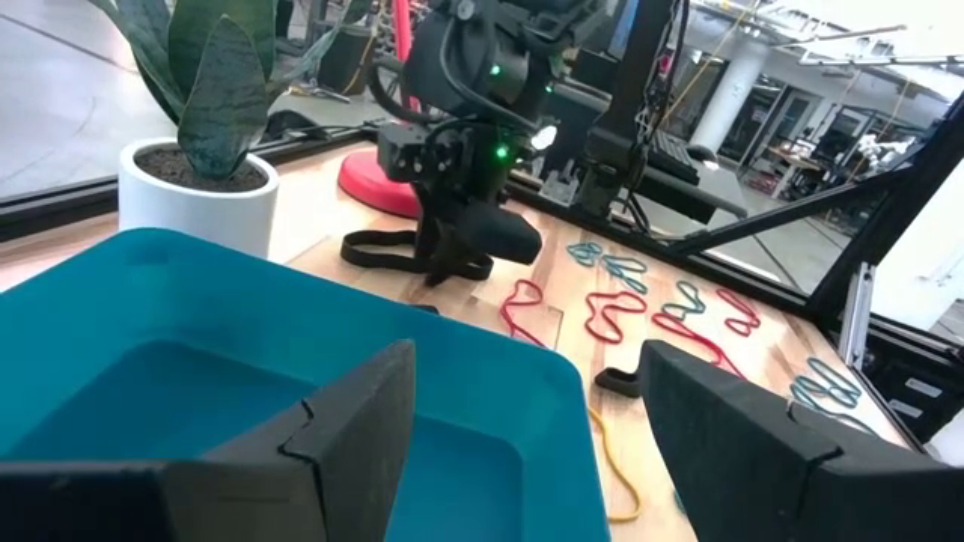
Q: Checking alignment with the teal-blue bin at pixel column 172, row 337: does the arm go left or right?
A) left
B) right
A: A
Q: Current distance from fingertips to the white plant pot at pixel column 226, row 217?
A) 0.239 m
B) 0.090 m
C) 0.147 m
D) 0.389 m
A: A
Q: remaining fingertip advance to the teal-blue bin at pixel column 172, row 337?
A) 0.153 m
B) 0.089 m
A: A
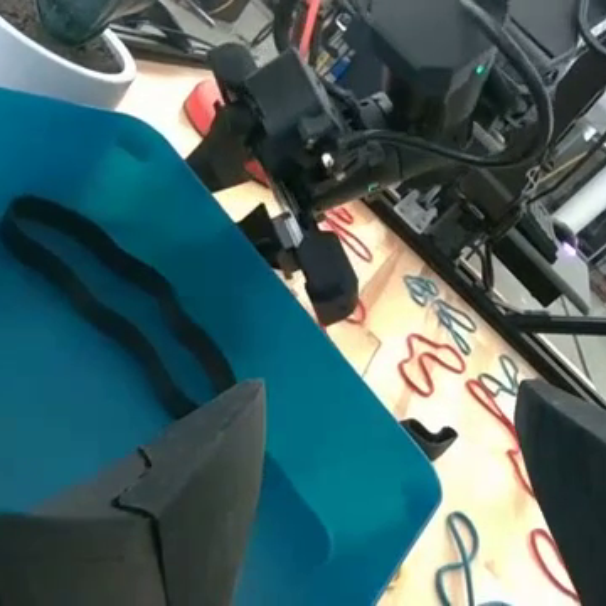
Q: Checking alignment with the teal-blue bin at pixel column 9, row 403: does the arm go left or right?
A) right
B) left
A: B
Q: remaining fingertip advance to the teal-blue bin at pixel column 9, row 403?
A) 0.045 m
B) 0.193 m
C) 0.093 m
A: C
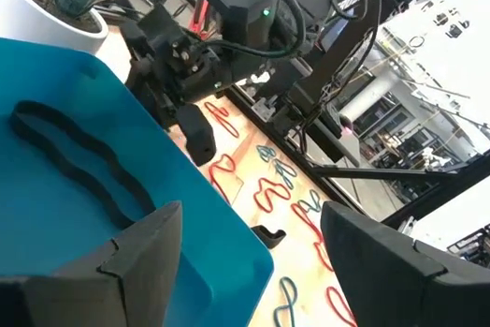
Q: Checking alignment with the teal-blue bin at pixel column 14, row 220: does the arm go left or right?
A) left
B) right
A: A
Q: remaining fingertip advance to the teal-blue bin at pixel column 14, row 220?
A) 0.080 m
B) 0.045 m
C) 0.014 m
D) 0.025 m
A: A
